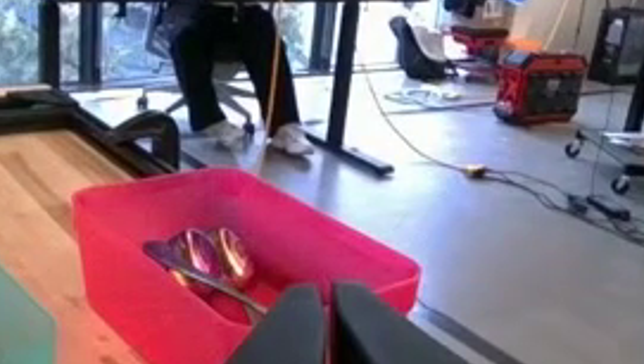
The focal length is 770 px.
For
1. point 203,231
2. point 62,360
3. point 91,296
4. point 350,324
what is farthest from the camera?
point 203,231

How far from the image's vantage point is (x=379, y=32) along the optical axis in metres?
5.36

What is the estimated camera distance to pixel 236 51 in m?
3.43

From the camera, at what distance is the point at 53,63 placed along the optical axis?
2873 mm

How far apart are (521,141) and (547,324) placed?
2.05 m

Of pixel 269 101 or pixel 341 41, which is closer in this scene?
pixel 269 101

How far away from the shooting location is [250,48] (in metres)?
3.38

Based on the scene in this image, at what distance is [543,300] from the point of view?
254.2cm

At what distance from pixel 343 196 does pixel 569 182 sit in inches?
45.84

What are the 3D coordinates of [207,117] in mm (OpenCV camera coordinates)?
(-540, -301, 3620)

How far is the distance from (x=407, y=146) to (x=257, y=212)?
347.3 cm

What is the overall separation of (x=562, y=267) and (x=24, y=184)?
96.16 inches

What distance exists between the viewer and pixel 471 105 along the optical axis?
193.09 inches

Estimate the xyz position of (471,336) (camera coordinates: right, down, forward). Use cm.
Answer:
(42.5, 44.5, 227.5)

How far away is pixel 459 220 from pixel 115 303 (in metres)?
2.75

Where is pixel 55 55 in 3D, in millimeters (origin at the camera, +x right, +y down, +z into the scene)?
(-1010, -478, 2861)

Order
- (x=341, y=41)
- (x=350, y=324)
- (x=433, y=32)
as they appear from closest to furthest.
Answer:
(x=350, y=324) → (x=341, y=41) → (x=433, y=32)

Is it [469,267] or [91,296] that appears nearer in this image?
[91,296]

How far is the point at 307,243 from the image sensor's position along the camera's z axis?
19.28 inches

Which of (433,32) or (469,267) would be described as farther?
(433,32)

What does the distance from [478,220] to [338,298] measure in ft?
10.16

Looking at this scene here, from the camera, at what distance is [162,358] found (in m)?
0.40

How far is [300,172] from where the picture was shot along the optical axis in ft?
11.20
